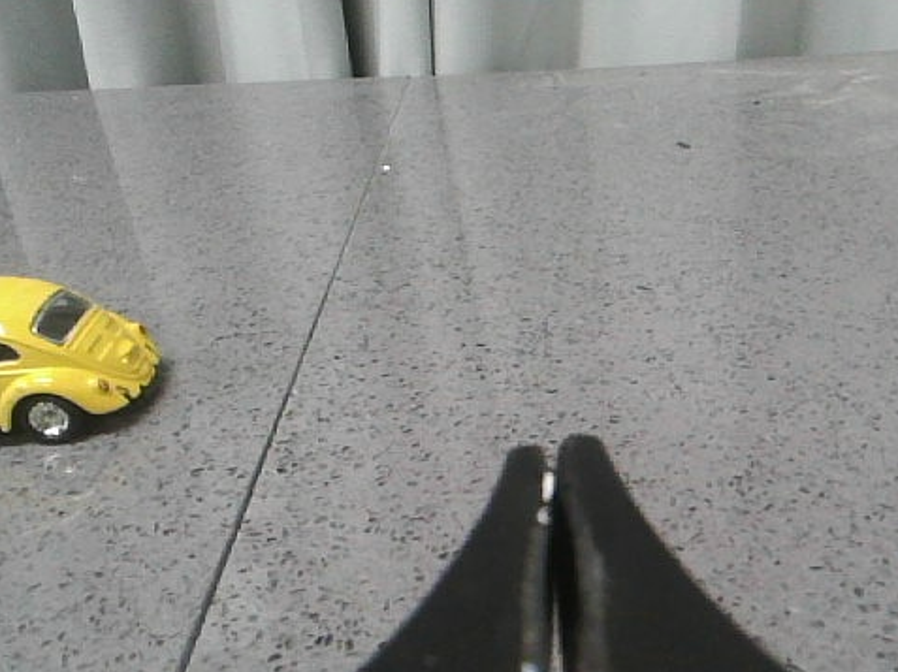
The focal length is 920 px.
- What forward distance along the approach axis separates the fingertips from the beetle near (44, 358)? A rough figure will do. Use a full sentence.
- Projected onto the approach axis, the distance from the fingertips to the beetle near (44, 358) comes to 0.15 metres.
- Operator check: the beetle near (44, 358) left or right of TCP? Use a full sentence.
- Measured against the claw, the beetle near (44, 358) lies left.
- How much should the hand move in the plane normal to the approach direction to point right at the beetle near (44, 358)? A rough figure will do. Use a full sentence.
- Aligning the claw with the beetle near (44, 358) in the end effector's frame takes 0.15 metres left and 0.05 metres down.
